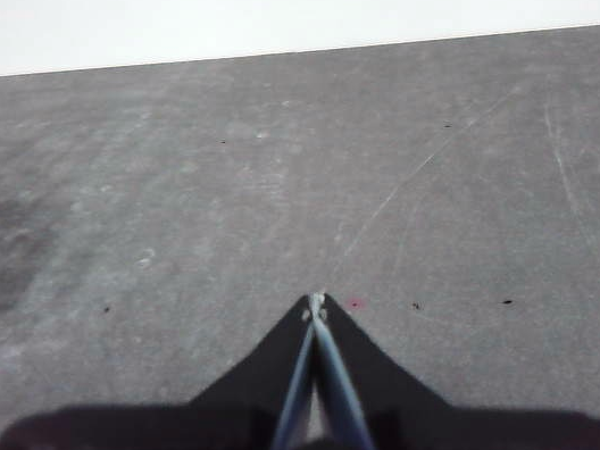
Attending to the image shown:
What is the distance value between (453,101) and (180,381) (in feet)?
1.321

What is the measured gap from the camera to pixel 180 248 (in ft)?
1.247

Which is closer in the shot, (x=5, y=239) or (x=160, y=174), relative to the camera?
(x=5, y=239)

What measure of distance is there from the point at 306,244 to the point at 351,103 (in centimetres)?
25.4

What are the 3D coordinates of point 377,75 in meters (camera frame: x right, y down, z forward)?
(0.096, -0.185, 0.627)

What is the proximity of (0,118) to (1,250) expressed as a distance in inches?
12.38

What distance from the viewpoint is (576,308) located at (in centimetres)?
28.7

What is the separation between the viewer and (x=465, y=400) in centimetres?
25.0

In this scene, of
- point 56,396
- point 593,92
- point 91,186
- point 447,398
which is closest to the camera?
point 447,398

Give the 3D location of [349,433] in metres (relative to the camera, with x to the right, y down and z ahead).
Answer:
(0.008, 0.035, 0.086)

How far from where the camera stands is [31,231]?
423mm

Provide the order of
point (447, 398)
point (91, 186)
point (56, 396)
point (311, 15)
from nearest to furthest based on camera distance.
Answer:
1. point (447, 398)
2. point (56, 396)
3. point (91, 186)
4. point (311, 15)

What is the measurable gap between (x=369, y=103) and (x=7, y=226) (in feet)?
1.205

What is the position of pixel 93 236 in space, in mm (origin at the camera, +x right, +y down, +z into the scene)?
(-160, 9, 405)

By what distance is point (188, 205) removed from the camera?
0.427m

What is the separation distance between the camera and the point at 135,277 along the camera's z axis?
1.172 feet

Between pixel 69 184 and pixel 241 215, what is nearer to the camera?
pixel 241 215

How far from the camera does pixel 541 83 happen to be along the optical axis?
0.549m

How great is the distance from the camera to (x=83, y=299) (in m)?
0.346

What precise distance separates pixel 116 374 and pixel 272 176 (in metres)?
0.217

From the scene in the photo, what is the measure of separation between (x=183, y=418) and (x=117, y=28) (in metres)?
0.798

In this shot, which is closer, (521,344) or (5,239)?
(521,344)

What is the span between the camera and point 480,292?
30.6cm
